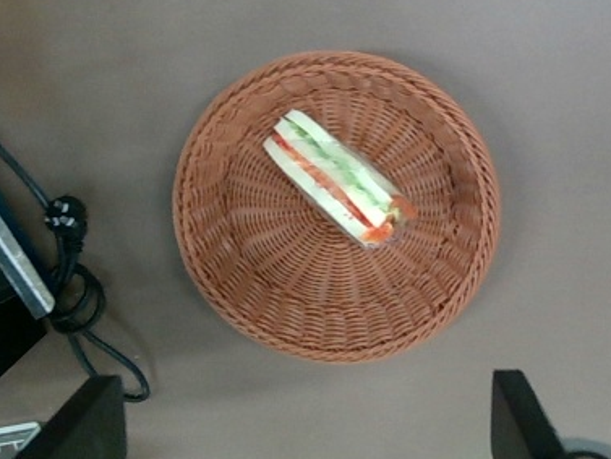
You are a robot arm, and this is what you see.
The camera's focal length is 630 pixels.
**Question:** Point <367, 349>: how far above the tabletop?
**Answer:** It's 4.4 cm up.

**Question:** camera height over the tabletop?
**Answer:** The camera is at 59.6 cm.

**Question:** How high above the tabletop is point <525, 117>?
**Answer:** It's 0.0 cm up.

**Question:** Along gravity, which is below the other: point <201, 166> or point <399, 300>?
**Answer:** Point <399, 300> is lower.

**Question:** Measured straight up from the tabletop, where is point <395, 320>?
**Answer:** Its height is 3.0 cm.

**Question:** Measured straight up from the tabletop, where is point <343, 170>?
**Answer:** It's 9.4 cm up.

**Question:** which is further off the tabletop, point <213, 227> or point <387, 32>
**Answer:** Point <213, 227> is higher.

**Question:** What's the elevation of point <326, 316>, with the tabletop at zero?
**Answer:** Its height is 1.9 cm.

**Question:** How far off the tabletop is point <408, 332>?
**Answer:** It's 4.2 cm up.

